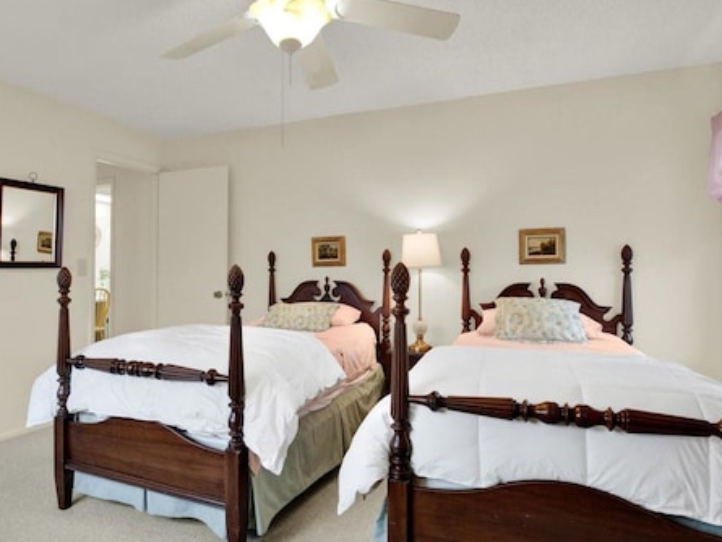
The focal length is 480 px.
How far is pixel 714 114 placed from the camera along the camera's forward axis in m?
3.47

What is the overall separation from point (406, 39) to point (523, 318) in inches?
73.8

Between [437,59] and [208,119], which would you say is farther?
[208,119]

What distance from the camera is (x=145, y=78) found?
333 cm

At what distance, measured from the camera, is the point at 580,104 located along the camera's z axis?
371 cm

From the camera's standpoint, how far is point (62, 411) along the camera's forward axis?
2.26m

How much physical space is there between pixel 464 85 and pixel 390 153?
773 millimetres

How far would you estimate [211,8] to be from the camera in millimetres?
2511

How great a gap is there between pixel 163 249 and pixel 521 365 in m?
3.88

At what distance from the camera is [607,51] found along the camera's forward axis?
3.22 m

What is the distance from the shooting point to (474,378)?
1.77 metres

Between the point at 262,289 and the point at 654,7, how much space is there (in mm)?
3359

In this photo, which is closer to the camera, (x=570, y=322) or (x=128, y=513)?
(x=128, y=513)

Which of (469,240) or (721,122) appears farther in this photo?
(469,240)

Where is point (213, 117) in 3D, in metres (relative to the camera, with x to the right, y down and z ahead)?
(-1.32, -1.36, 4.19)

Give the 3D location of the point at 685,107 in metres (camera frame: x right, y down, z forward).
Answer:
(2.12, -1.08, 3.52)

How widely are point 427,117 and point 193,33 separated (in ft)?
6.47

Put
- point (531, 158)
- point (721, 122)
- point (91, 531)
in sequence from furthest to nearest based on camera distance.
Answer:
point (531, 158)
point (721, 122)
point (91, 531)

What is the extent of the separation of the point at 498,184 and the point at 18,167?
363cm

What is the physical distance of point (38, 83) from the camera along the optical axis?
3.32 m

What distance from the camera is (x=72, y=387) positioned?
226cm

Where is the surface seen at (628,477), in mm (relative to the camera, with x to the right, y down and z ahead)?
(767, 603, 1488)

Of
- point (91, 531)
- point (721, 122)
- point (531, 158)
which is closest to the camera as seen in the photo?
point (91, 531)
